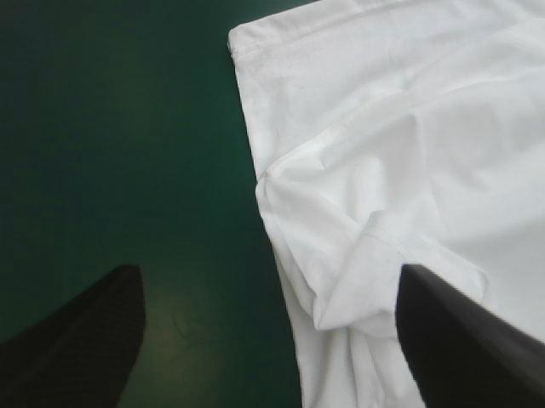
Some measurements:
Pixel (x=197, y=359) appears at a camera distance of 29.0 cm.
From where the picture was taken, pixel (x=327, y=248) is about 25.9 cm away.
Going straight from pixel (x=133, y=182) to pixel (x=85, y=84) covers 9.4 cm.
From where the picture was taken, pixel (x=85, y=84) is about 34.3 cm away.
